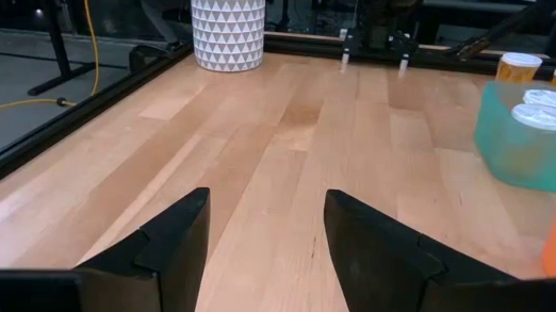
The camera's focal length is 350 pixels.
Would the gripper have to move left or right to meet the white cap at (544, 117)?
It's right for the white cap at (544, 117).
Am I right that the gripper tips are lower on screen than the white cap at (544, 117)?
Yes.
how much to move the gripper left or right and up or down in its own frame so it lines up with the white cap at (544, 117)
Go 27.7 centimetres right and 2.9 centimetres down.
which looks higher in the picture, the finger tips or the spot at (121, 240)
In the picture, the finger tips appear higher than the spot at (121, 240).
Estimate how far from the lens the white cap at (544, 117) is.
About 32.0 centimetres.
